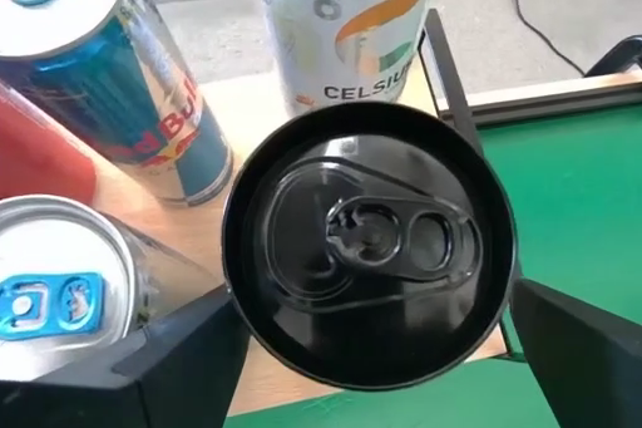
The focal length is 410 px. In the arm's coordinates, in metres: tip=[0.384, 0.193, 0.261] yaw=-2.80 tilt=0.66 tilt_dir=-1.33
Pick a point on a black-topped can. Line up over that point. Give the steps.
Black-topped can: at (370, 239)
Going straight down, the gripper lands at: (384, 295)
Error right in the image ≈ -0.006 m
Error up in the image ≈ 0.009 m
Image right, in the arm's axes = (cos(yaw), sin(yaw)) = (cos(-2.80), sin(-2.80)) = (-0.942, -0.335)
Image up, in the arm's axes = (-sin(yaw), cos(yaw)) = (0.335, -0.942)
Move = error right * image right + error up * image up = -0.006 * (-0.942, -0.335) + 0.009 * (0.335, -0.942) = (0.009, -0.006) m
Goal = tip + move = (0.384, 0.193) + (0.009, -0.006) = (0.393, 0.187) m
Length of the move = sqrt(0.009^2 + (-0.006)^2) = 0.011 m
Lined up to begin with (within 0.02 m)? 0.011 < 0.02, so yes
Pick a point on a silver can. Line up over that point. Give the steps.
Silver can: at (60, 279)
Going straight down, the gripper lands at: (384, 295)
Error right in the image ≈ -0.076 m
Error up in the image ≈ 0.002 m
Image right, in the arm's axes = (cos(yaw), sin(yaw)) = (cos(-2.80), sin(-2.80)) = (-0.942, -0.335)
Image up, in the arm's axes = (-sin(yaw), cos(yaw)) = (0.335, -0.942)
Move = error right * image right + error up * image up = -0.076 * (-0.942, -0.335) + 0.002 * (0.335, -0.942) = (0.072, 0.024) m
Goal = tip + move = (0.384, 0.193) + (0.072, 0.024) = (0.456, 0.217) m
Length of the move = sqrt(0.072^2 + 0.024^2) = 0.076 m
Lined up to begin with (within 0.02 m)? 0.076 >= 0.02, so no
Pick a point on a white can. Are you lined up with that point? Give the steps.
White can: at (345, 37)
Going straight down, the gripper lands at: (384, 295)
Error right in the image ≈ -0.011 m
Error up in the image ≈ 0.073 m
Image right, in the arm's axes = (cos(yaw), sin(yaw)) = (cos(-2.80), sin(-2.80)) = (-0.942, -0.335)
Image up, in the arm's axes = (-sin(yaw), cos(yaw)) = (0.335, -0.942)
Move = error right * image right + error up * image up = -0.011 * (-0.942, -0.335) + 0.073 * (0.335, -0.942) = (0.035, -0.065) m
Goal = tip + move = (0.384, 0.193) + (0.035, -0.065) = (0.419, 0.128) m
Length of the move = sqrt(0.035^2 + (-0.065)^2) = 0.074 m
Lined up (within 0.02 m)? 0.074 >= 0.02, so no
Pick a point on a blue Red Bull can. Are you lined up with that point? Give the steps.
Blue Red Bull can: at (83, 50)
Going straight down, the gripper lands at: (384, 295)
Error right in the image ≈ -0.084 m
Error up in the image ≈ 0.065 m
Image right, in the arm's axes = (cos(yaw), sin(yaw)) = (cos(-2.80), sin(-2.80)) = (-0.942, -0.335)
Image up, in the arm's axes = (-sin(yaw), cos(yaw)) = (0.335, -0.942)
Move = error right * image right + error up * image up = -0.084 * (-0.942, -0.335) + 0.065 * (0.335, -0.942) = (0.101, -0.033) m
Goal = tip + move = (0.384, 0.193) + (0.101, -0.033) = (0.485, 0.160) m
Length of the move = sqrt(0.101^2 + (-0.033)^2) = 0.106 m
Lined up (within 0.02 m)? 0.106 >= 0.02, so no
